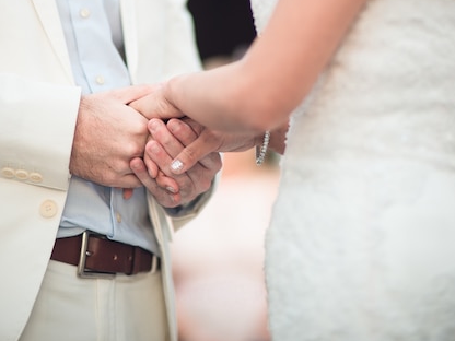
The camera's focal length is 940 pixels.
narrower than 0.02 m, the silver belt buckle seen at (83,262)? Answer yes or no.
No.

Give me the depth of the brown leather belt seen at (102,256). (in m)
Roughly 1.054 m.

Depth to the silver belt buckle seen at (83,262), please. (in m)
Roughly 1.039 m.

